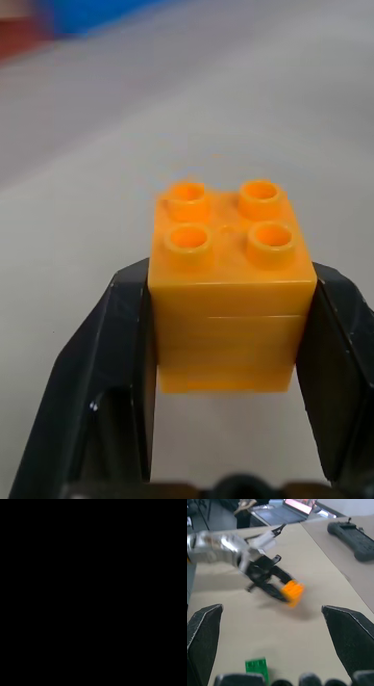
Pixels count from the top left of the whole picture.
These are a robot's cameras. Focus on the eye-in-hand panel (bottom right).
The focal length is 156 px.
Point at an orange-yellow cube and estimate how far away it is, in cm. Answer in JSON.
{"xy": [292, 589], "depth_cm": 29.7}
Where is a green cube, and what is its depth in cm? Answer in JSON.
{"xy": [256, 667], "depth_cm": 21.6}
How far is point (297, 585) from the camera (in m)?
0.30
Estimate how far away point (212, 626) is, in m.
0.08
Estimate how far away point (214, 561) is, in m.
0.34
